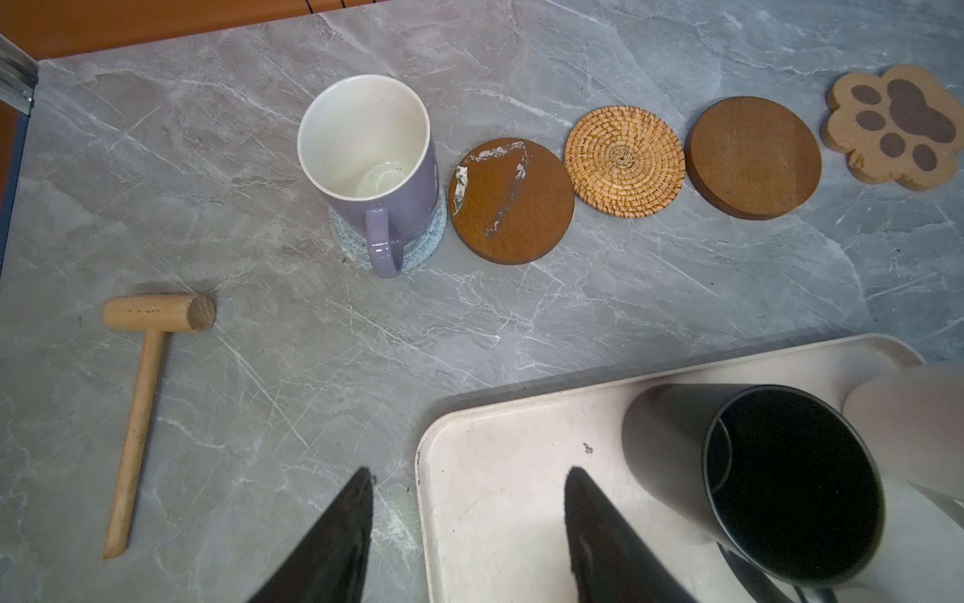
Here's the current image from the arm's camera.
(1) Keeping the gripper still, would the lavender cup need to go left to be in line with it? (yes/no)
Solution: No
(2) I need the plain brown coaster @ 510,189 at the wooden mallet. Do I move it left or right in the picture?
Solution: Left
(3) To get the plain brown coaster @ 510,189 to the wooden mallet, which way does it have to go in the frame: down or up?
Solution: Down
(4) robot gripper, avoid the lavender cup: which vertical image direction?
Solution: Down
